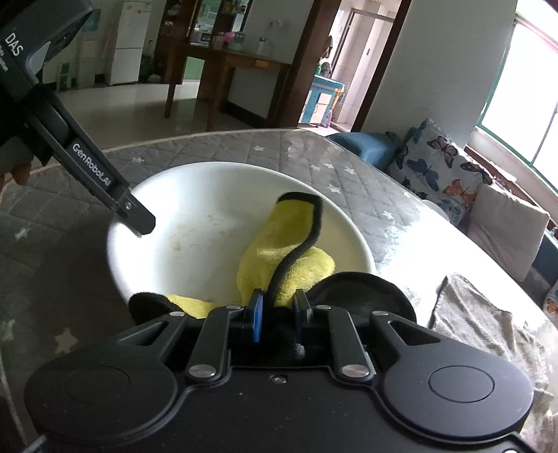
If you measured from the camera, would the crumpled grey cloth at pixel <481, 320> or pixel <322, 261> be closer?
pixel <322, 261>
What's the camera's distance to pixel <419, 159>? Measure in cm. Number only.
142.2
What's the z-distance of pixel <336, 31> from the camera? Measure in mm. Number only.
2855
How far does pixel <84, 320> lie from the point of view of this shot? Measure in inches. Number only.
5.7
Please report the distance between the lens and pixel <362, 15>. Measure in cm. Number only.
281.6
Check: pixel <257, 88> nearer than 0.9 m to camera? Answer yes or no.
No.
